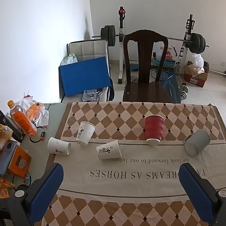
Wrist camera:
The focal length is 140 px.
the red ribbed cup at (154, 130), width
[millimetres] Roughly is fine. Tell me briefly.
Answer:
82 millimeters
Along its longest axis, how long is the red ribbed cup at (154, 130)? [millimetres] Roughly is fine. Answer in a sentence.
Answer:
It measures roughly 132 millimeters.
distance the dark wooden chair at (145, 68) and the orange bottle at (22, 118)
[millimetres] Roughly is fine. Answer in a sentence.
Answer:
I'd say 1159 millimeters.
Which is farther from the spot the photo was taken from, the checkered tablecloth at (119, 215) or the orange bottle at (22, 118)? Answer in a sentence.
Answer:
My answer is the orange bottle.
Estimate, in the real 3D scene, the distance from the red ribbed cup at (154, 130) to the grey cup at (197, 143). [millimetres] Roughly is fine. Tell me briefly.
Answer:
roughly 191 millimeters
